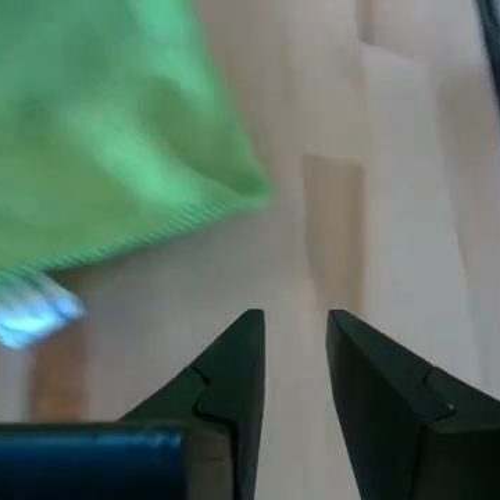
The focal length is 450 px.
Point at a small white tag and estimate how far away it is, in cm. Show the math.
Pixel: (20, 306)
Opposite edges: (12, 277), (26, 347)
Span in the image = sqrt((26 - 12)^2 + (347 - 277)^2) = 71 px
Actual span: about 2.0 cm
Depth = focal length * actual span / span in the image = 450 * 2.0 / 71 = 12.7 cm
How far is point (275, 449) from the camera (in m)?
0.15
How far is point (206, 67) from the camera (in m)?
0.17
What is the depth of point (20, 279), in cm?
12.4
